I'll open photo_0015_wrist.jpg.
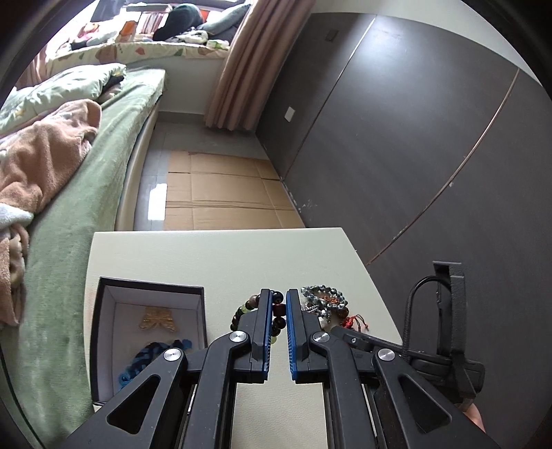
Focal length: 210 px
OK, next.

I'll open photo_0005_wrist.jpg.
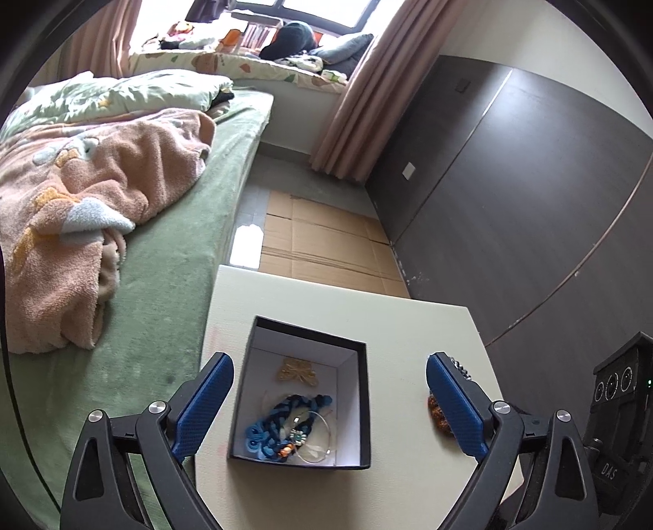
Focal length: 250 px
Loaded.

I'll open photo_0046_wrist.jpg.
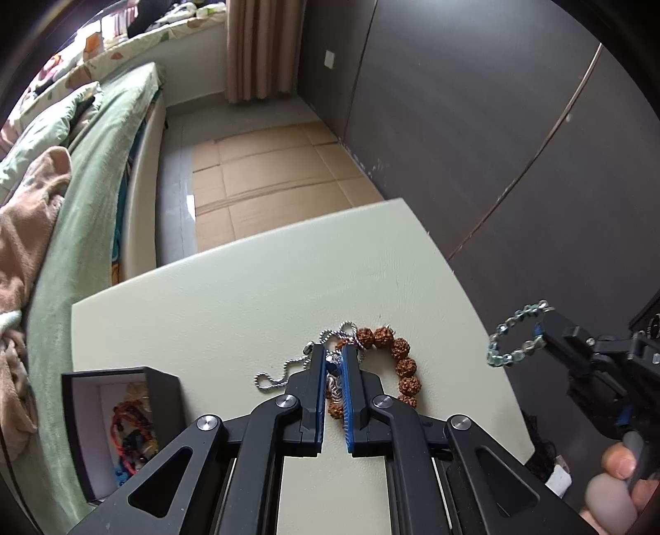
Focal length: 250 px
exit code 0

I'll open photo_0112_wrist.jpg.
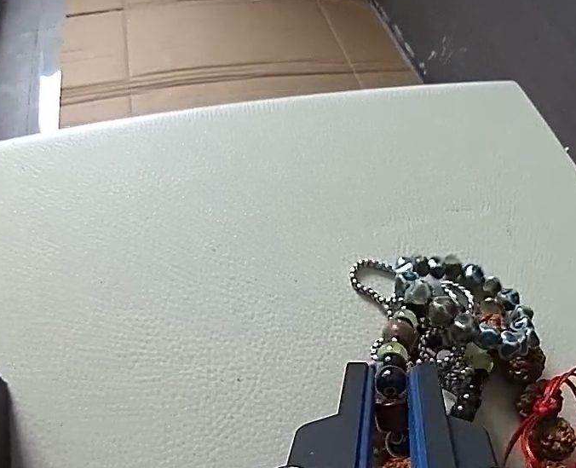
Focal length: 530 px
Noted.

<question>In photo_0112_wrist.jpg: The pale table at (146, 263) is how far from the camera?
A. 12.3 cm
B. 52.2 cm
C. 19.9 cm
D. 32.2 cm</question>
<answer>C</answer>
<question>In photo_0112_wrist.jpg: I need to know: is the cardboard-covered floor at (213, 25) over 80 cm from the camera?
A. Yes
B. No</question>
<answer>A</answer>
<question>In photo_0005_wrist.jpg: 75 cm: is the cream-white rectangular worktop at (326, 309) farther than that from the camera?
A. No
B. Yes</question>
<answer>A</answer>
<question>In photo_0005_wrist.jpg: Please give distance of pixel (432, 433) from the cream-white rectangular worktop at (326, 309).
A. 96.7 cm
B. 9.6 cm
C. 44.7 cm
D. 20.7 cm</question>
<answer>D</answer>
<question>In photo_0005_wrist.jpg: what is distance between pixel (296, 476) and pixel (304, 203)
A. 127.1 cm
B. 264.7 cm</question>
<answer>A</answer>
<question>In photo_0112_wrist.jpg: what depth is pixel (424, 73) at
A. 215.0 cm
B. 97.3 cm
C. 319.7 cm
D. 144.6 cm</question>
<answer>B</answer>
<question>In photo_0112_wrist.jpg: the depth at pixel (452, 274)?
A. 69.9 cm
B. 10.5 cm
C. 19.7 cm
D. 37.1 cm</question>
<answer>C</answer>
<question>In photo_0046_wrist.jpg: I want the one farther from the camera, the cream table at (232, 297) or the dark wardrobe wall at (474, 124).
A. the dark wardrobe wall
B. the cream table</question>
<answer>A</answer>
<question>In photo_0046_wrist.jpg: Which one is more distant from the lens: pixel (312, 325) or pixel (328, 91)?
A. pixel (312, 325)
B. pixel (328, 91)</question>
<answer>B</answer>
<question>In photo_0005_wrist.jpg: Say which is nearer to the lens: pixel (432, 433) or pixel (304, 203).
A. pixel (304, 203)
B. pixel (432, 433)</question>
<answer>B</answer>
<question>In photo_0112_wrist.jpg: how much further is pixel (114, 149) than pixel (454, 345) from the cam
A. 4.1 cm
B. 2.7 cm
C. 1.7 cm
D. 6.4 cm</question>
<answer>D</answer>
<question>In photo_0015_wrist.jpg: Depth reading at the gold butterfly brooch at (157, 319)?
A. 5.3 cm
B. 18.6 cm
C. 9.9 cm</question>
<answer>B</answer>
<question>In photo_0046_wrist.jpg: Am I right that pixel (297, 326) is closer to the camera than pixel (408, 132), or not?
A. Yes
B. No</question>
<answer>A</answer>
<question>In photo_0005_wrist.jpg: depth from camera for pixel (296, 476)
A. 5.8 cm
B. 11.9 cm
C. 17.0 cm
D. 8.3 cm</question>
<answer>C</answer>
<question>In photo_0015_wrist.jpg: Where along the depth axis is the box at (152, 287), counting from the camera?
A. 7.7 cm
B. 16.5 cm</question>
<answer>B</answer>
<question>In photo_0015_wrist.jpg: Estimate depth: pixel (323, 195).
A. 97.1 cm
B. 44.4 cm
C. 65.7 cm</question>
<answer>A</answer>
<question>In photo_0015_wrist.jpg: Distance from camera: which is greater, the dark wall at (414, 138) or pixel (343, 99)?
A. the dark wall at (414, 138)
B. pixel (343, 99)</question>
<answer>B</answer>
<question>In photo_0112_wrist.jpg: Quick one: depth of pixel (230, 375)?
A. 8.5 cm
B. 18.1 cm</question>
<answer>B</answer>
